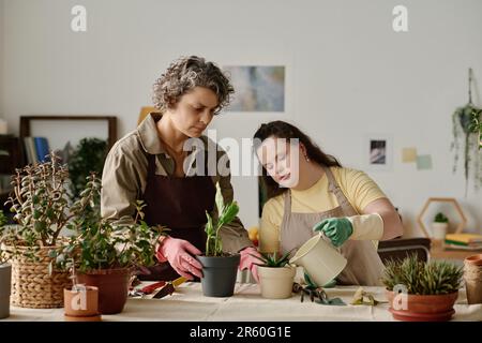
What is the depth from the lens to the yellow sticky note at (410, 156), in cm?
514.8
